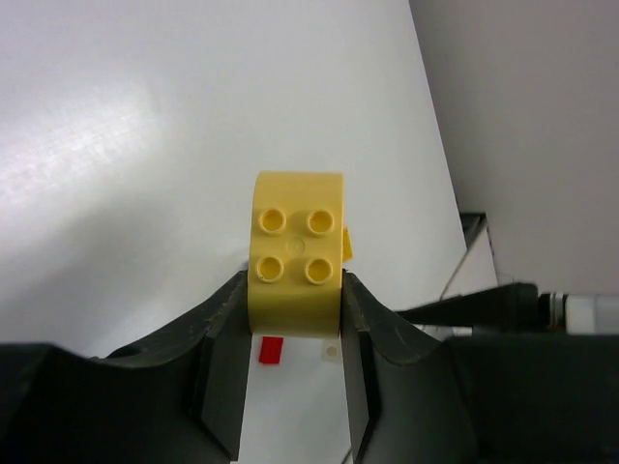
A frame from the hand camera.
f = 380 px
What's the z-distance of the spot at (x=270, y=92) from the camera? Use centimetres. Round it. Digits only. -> 32
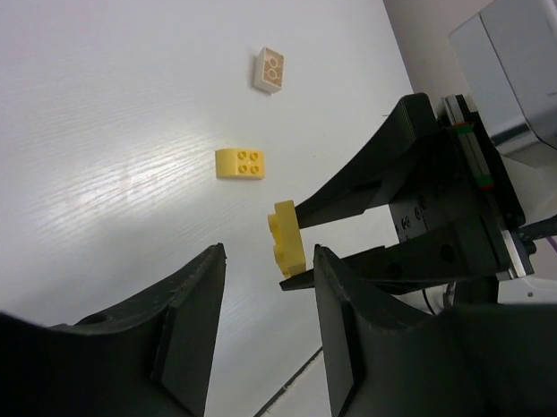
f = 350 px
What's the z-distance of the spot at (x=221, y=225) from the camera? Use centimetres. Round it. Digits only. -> 41
